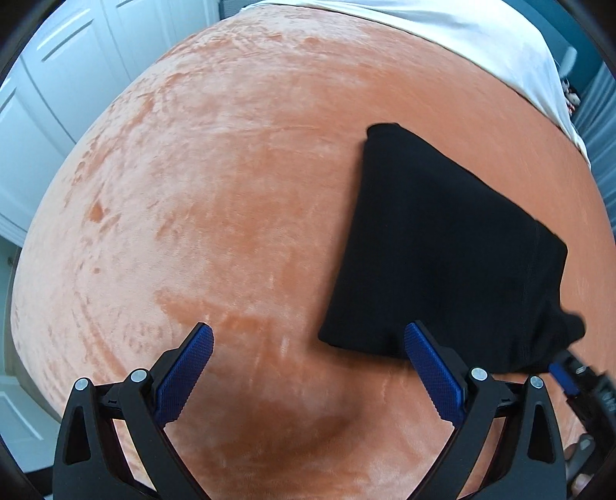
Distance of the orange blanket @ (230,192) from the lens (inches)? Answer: 8 inches
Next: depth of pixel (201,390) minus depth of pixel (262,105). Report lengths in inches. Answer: -4 inches
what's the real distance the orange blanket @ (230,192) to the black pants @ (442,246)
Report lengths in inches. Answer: 7 inches
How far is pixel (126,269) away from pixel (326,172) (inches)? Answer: 8 inches
